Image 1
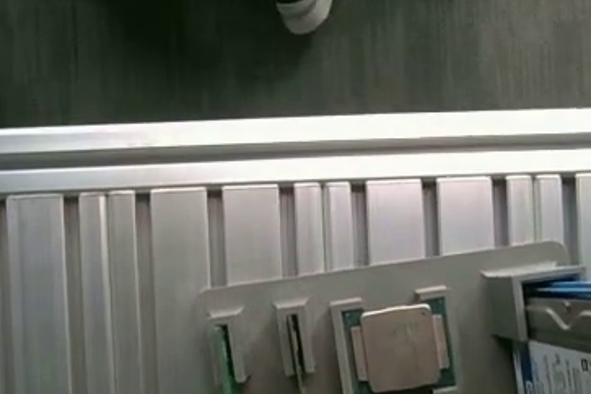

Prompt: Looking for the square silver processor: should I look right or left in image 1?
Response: Right.

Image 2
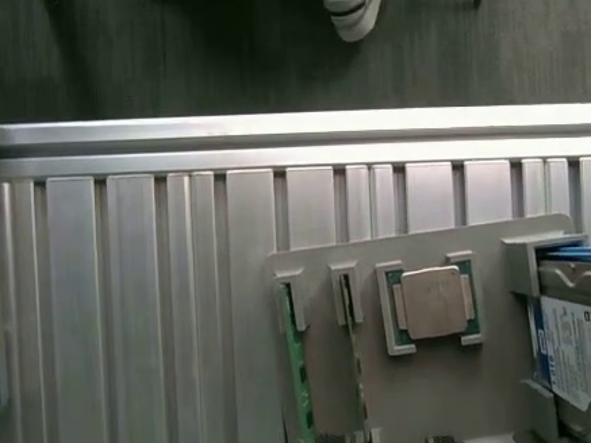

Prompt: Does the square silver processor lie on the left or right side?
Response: Right.

